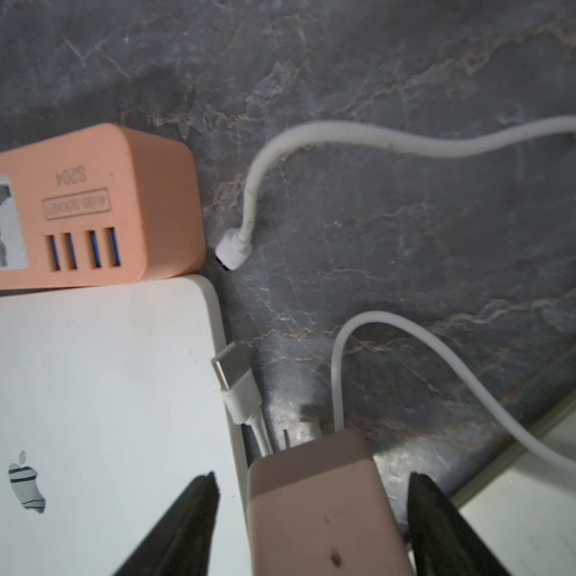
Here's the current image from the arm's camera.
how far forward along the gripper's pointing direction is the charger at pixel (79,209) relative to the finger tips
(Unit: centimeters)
5.5
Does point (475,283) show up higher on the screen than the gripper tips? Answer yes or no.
Yes.
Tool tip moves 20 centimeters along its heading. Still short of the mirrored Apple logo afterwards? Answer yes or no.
No.
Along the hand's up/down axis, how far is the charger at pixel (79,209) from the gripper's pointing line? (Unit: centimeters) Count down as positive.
-6.1
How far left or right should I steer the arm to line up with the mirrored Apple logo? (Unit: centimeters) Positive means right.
-17.0
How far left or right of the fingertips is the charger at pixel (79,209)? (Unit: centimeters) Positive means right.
-8.3
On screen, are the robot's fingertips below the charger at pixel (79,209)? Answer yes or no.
Yes.
